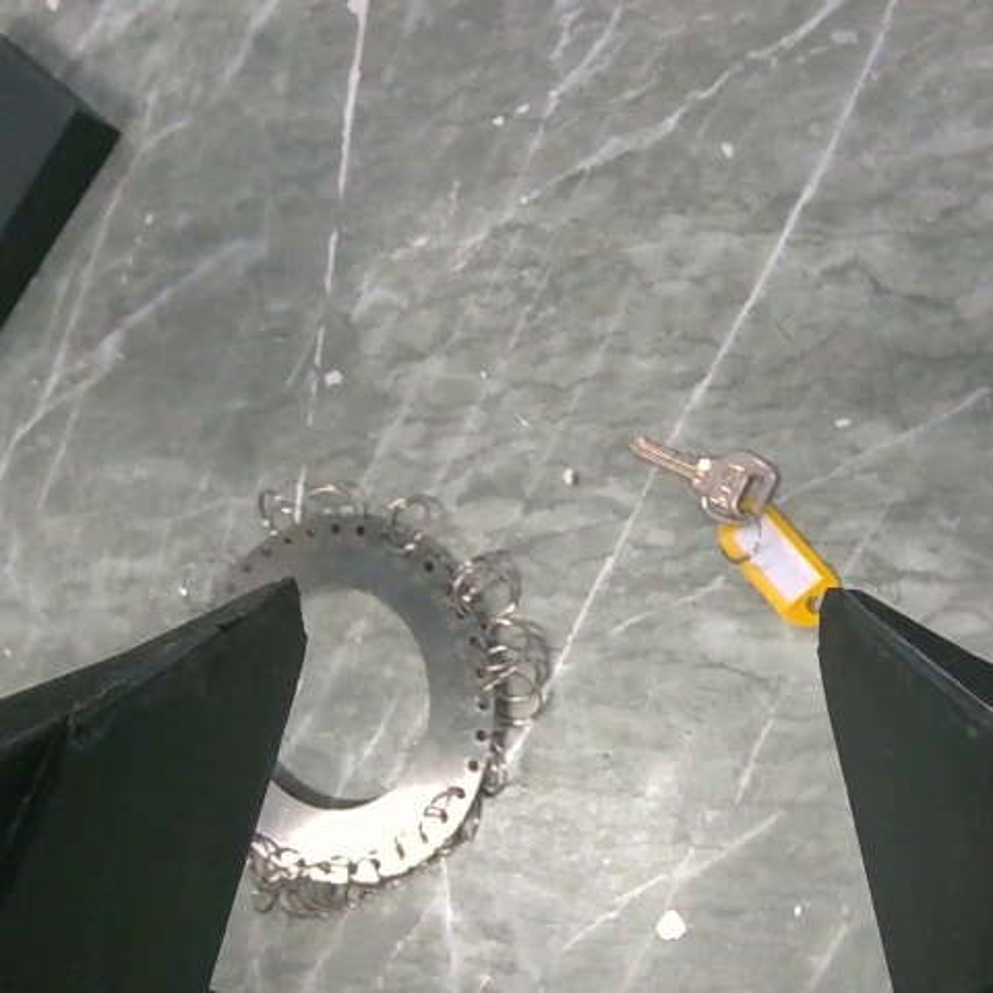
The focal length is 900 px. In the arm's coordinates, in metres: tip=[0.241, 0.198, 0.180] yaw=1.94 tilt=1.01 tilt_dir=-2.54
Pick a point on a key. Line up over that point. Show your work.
Key: at (714, 478)
Where the gripper would land: (749, 593)
Offset right in the picture ≈ -0.012 m
Offset up in the picture ≈ 0.039 m
Picture right, in the arm's axes = (cos(yaw), sin(yaw)) = (cos(1.94), sin(1.94)) = (-0.361, 0.933)
Picture up, in the arm's axes = (-sin(yaw), cos(yaw)) = (-0.933, -0.361)
Move = offset right × picture right + offset up × picture up = -0.012 × (-0.361, 0.933) + 0.039 × (-0.933, -0.361) = (-0.032, -0.025) m
Goal = tip + move = (0.241, 0.198) + (-0.032, -0.025) = (0.209, 0.173) m
Length of the move = √((-0.032)² + (-0.025)²) = 0.041 m
Already lined up (within 0.02 m)? 0.041 ≥ 0.02, so no
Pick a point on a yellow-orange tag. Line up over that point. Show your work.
Yellow-orange tag: at (778, 563)
Where the gripper would land: (749, 593)
Offset right in the picture ≈ 0.010 m
Offset up in the picture ≈ 0.010 m
Picture right, in the arm's axes = (cos(yaw), sin(yaw)) = (cos(1.94), sin(1.94)) = (-0.361, 0.933)
Picture up, in the arm's axes = (-sin(yaw), cos(yaw)) = (-0.933, -0.361)
Move = offset right × picture right + offset up × picture up = 0.010 × (-0.361, 0.933) + 0.010 × (-0.933, -0.361) = (-0.013, 0.006) m
Goal = tip + move = (0.241, 0.198) + (-0.013, 0.006) = (0.228, 0.204) m
Length of the move = √((-0.013)² + 0.006²) = 0.014 m
Already lined up (within 0.02 m)? 0.014 < 0.02, so yes
